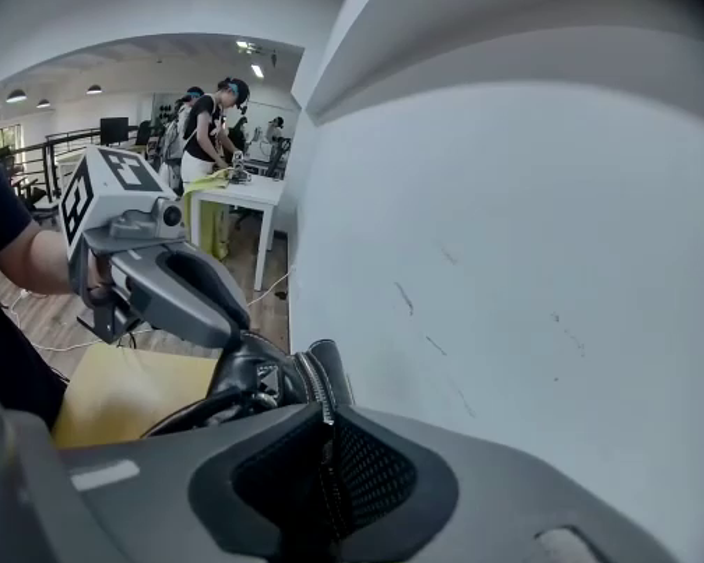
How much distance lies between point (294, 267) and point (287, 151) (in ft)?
5.262

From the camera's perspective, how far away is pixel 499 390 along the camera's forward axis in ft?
0.544

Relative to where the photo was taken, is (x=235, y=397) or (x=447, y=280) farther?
(x=447, y=280)

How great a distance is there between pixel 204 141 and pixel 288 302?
1276mm

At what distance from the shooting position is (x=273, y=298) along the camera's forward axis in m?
1.527

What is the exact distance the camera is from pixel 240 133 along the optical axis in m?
2.433

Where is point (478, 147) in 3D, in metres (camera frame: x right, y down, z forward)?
(0.159, -0.169, 0.226)

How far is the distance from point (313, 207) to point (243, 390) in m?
1.204

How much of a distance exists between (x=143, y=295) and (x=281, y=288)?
1.603m

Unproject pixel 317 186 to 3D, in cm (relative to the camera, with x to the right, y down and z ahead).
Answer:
(-19.3, -56.3, 119.1)

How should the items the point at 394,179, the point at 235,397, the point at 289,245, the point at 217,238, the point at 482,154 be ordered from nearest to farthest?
the point at 235,397
the point at 482,154
the point at 394,179
the point at 217,238
the point at 289,245

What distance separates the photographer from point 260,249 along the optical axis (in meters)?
1.383

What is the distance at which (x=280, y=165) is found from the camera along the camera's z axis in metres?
2.255

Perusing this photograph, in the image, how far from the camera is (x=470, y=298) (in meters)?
0.223

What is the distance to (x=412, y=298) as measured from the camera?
31.7 cm

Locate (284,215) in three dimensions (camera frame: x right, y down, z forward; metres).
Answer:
(-0.737, -0.740, 2.230)

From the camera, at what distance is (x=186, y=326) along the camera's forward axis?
0.107 meters

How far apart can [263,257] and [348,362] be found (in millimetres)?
1189

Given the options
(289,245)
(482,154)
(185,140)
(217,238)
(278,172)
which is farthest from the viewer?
(278,172)

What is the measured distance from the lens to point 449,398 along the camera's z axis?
216mm

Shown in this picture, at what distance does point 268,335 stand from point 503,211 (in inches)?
52.50

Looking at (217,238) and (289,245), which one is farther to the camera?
(289,245)

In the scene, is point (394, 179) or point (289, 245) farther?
point (289, 245)
